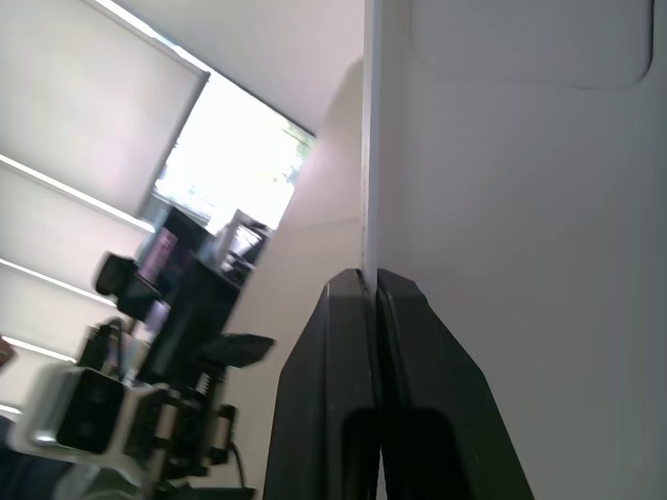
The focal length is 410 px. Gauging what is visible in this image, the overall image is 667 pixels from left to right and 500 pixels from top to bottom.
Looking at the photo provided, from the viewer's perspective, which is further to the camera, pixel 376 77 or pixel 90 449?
pixel 90 449

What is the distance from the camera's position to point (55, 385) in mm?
215

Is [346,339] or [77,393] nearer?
[346,339]

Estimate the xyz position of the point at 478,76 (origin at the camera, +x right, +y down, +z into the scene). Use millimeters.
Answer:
(44, -51, 119)

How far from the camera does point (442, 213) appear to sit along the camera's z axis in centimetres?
11.3

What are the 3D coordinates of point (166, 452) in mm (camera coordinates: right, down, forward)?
(-94, 118, 237)

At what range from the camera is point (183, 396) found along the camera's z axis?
25.2 centimetres

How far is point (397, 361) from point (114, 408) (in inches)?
8.66

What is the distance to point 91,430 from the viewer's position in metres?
0.218

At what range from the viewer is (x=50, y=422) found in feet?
0.678

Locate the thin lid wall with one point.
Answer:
[520, 208]

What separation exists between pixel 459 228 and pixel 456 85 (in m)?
0.042

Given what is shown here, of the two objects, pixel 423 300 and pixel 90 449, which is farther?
pixel 90 449

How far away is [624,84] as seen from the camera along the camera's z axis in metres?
0.130

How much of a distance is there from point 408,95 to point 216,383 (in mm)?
223

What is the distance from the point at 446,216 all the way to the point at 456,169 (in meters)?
0.014

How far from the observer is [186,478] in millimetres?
247

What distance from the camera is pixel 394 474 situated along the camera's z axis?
2.51 inches
